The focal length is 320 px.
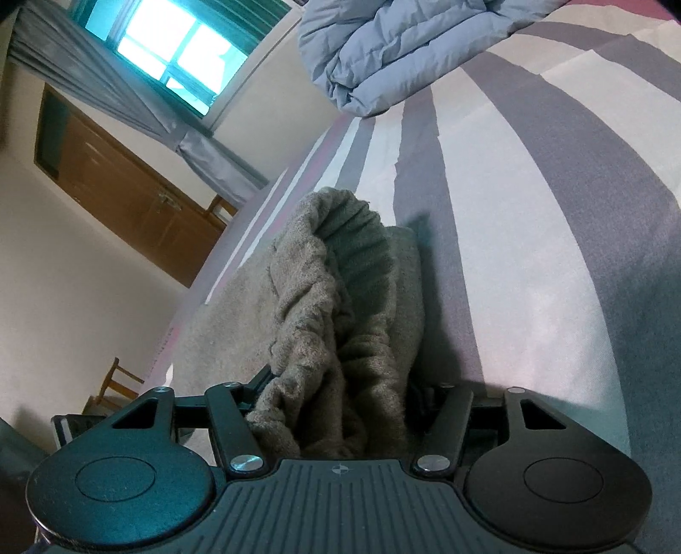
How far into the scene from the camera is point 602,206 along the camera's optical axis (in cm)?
9.6

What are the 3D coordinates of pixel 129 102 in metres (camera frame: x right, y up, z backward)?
(-1.086, 0.978, -1.117)

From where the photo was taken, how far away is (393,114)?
394mm

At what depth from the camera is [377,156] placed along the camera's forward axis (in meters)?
0.331

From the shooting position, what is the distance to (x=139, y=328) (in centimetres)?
195.6

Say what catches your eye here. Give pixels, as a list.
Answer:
- window [179,51]

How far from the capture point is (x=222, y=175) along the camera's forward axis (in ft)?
4.685

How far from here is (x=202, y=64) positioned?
45.37 inches

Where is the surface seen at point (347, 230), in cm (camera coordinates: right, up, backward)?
(0.2, 2.9, -14.2)

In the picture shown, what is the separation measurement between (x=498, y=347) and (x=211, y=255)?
1.052m

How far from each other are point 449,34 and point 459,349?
0.479 m

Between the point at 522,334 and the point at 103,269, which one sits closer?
the point at 522,334

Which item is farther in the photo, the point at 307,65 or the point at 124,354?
the point at 124,354

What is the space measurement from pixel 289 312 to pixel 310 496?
7.2cm

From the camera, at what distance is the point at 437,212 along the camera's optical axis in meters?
0.184

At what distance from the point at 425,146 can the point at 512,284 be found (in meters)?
0.184

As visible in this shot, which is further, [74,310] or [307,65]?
[74,310]

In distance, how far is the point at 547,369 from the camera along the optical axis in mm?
87
